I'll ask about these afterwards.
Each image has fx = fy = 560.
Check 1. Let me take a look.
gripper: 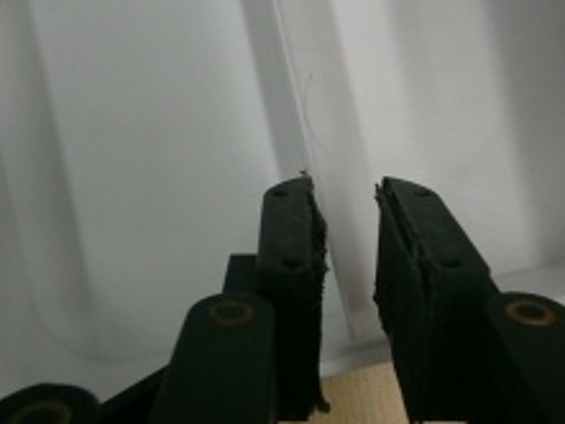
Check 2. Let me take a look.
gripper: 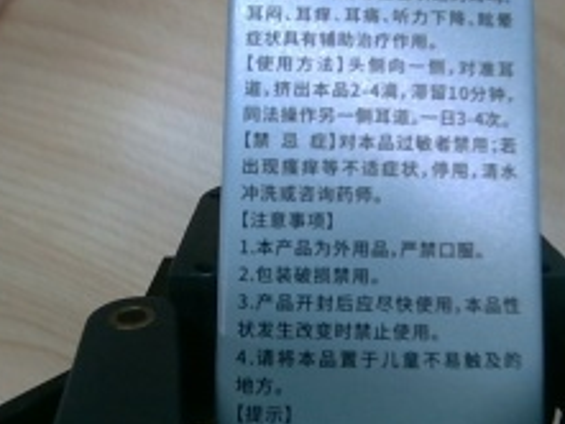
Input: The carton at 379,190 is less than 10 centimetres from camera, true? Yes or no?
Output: yes
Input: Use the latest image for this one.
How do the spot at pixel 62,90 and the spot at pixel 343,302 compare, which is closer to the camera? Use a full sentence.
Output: Comparing the spot at pixel 62,90 and the spot at pixel 343,302, the smaller distance from the camera belongs to the spot at pixel 343,302.
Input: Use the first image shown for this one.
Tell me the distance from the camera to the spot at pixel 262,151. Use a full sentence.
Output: The camera is separated from the spot at pixel 262,151 by 13.6 centimetres.
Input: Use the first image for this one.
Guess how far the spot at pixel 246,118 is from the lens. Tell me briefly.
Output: The depth of the spot at pixel 246,118 is 13.9 centimetres.
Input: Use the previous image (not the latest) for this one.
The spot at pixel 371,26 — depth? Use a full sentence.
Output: The spot at pixel 371,26 appears at a camera distance of 13.6 centimetres.
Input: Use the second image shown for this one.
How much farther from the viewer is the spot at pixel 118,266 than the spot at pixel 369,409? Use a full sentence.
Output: Depth-wise, the spot at pixel 118,266 exceeds the spot at pixel 369,409 by 12.8 centimetres.
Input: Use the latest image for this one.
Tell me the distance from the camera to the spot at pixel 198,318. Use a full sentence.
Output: The range from the camera to the spot at pixel 198,318 is 7.9 centimetres.
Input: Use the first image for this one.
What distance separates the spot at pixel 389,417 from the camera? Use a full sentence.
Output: As far as I can tell, the spot at pixel 389,417 is 13.6 centimetres from the camera.
